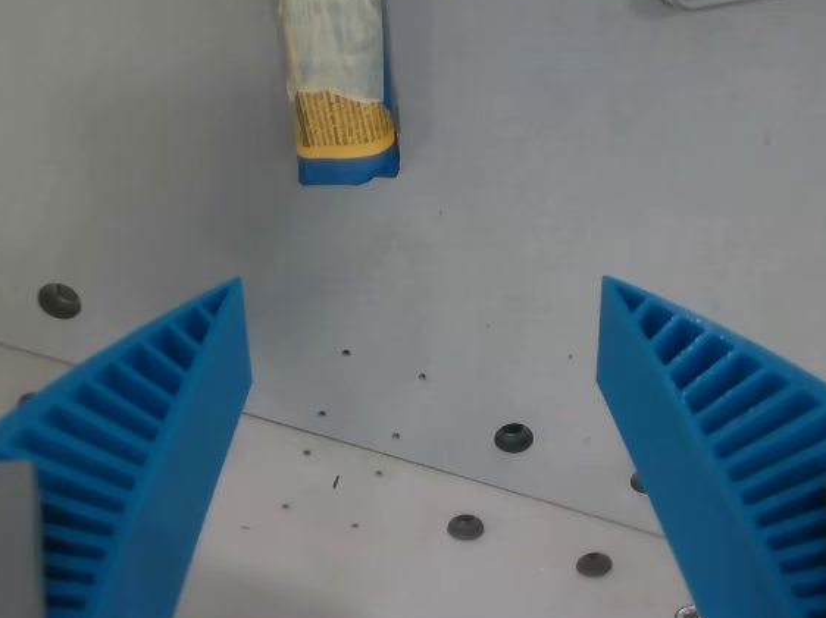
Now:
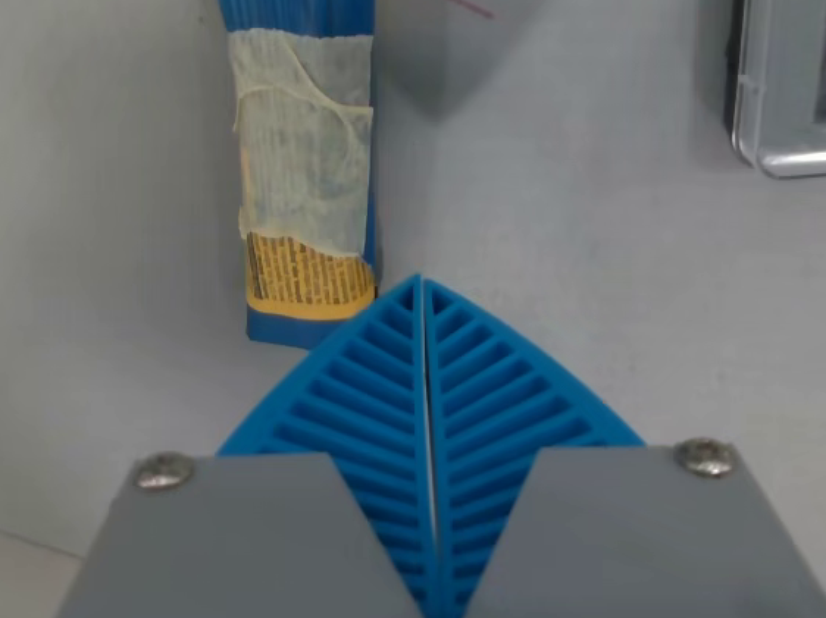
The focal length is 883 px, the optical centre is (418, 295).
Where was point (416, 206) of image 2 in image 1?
[421, 67]
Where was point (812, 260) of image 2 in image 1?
[733, 85]
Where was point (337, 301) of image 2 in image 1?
[366, 140]
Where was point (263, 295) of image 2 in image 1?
[310, 143]
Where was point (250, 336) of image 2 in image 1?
[302, 182]
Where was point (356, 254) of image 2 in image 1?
[377, 100]
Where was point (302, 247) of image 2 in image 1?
[336, 98]
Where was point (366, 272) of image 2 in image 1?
[386, 116]
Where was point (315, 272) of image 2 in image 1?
[348, 117]
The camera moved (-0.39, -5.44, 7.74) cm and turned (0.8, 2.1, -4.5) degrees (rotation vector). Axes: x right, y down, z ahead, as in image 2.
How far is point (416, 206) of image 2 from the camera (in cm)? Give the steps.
Same point in image 1: (421, 67)
Lens distortion: small
Without the rotation = (421, 67) rotated by (-0.8, -2.1, 4.5) degrees = (406, 80)
Parallax in y = 80 - 206 = -126 px
Pixels from centre = 80 - 295 = -215 px
Depth = (focal length * move down - pixels from centre * move ahead) / parallax = (883 * (-5.44) - (-215) * 7.74) / (-126) = (-4803.52 - (-1664.1)) / (-126) = -3139.42 / (-126) = 24.9 cm
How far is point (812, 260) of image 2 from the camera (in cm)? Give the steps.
Same point in image 1: (733, 85)
Lens distortion: small
Without the rotation = (733, 85) rotated by (-0.8, -2.1, 4.5) degrees = (711, 124)
Parallax in y = 124 - 260 = -136 px
Pixels from centre = 124 - 295 = -171 px
Depth = (focal length * move down - pixels from centre * move ahead) / parallax = (883 * (-5.44) - (-171) * 7.74) / (-136) = (-4803.52 - (-1323.54)) / (-136) = -3479.98 / (-136) = 25.6 cm
